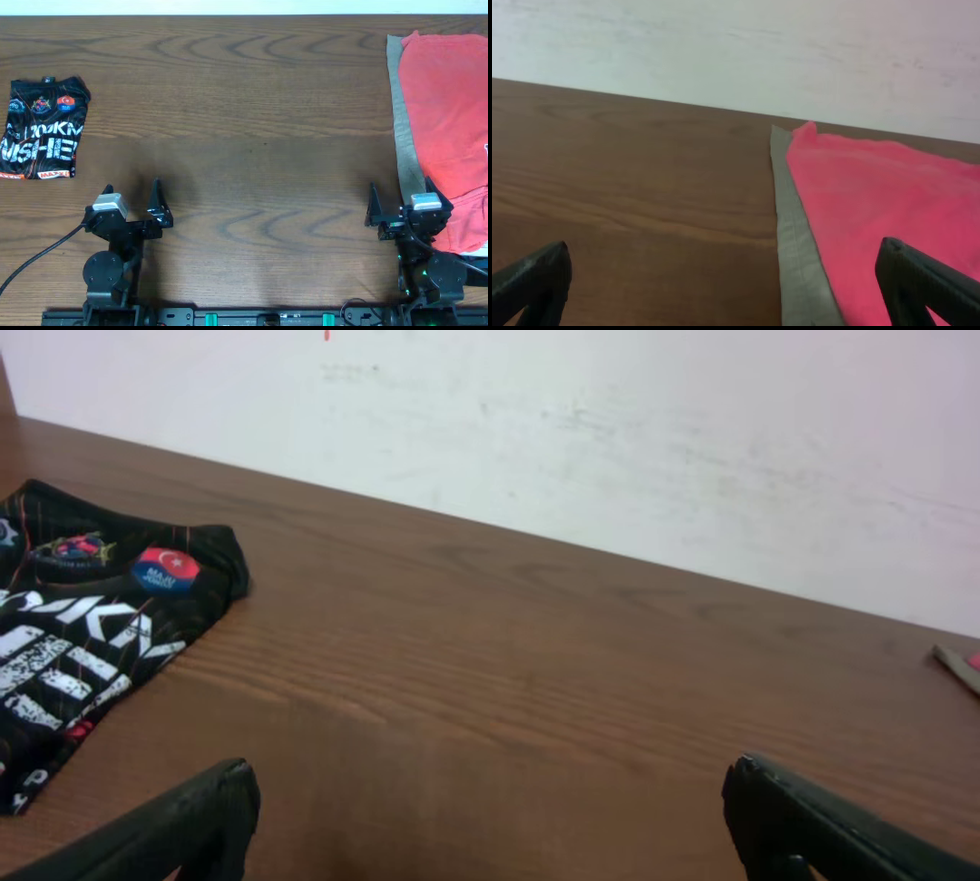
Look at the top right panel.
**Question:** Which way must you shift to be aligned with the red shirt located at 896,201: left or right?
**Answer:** right

